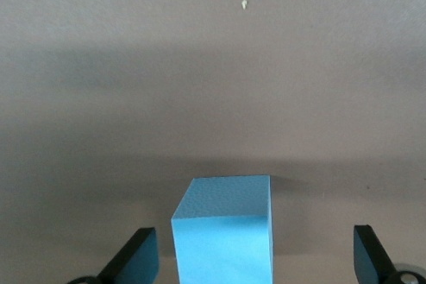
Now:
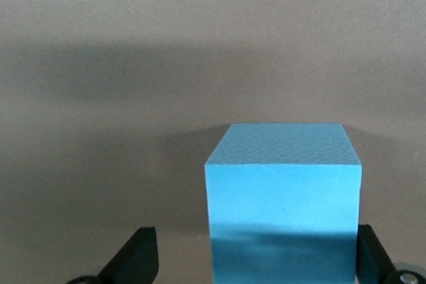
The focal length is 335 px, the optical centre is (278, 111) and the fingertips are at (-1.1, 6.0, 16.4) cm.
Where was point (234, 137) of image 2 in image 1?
[192, 193]
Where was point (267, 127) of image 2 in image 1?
[217, 181]
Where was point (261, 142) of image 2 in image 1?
[210, 195]
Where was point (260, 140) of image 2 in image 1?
[209, 195]
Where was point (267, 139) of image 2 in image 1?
[215, 192]
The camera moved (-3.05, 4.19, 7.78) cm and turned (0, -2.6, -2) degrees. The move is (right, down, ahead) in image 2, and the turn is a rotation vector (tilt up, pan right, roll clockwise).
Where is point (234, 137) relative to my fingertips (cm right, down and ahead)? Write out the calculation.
Match in image 1: (192, 193)
Lens distortion: small
Corrected for the turn = (192, 193) rotated by (0, 2.6, 2) degrees = (205, 189)
Parallax in y = 189 − 137 = 52 px
Pixels from centre = 189 − 111 = 78 px
Depth = (focal length × move down − pixels from centre × move ahead) / parallax = (335 × 4.19 − 78 × 7.78) / 52 = (1403.65 − 606.84) / 52 = 796.81 / 52 = 15.3 cm
Right of the camera = (x − centre x) × depth / focal length = (234 − 278) × 15.3 / 335 = -2.0 cm
Down from the camera = (y − centre y) × depth / focal length = (137 − 111) × 15.3 / 335 = 1.2 cm
Offset = (right, down, depth) − fingertips = (-2.0, 1.2, 15.3) − (-1.1, 6.0, 16.4) = (-0.9, -4.8, -1.1) cm
Between the fingers? no
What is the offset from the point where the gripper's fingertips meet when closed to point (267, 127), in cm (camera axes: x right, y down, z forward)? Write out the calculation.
Match in image 1: (217, 181)
Lens distortion: small
Corrected for the turn = (217, 181) rotated by (0, 2.6, 2) degrees = (230, 179)
Parallax in y = 179 − 127 = 52 px
Pixels from centre = 179 − 111 = 68 px
Depth = (focal length × move down − pixels from centre × move ahead) / parallax = (335 × 4.19 − 68 × 7.78) / 52 = (1403.65 − 529.04) / 52 = 874.61 / 52 = 16.8 cm
Right of the camera = (x − centre x) × depth / focal length = (267 − 278) × 16.8 / 335 = -0.6 cm
Down from the camera = (y − centre y) × depth / focal length = (127 − 111) × 16.8 / 335 = 0.8 cm
Offset = (right, down, depth) − fingertips = (-0.6, 0.8, 16.8) − (-1.1, 6.0, 16.4) = (0.5, -5.2, 0.4) cm
Between the fingers? no
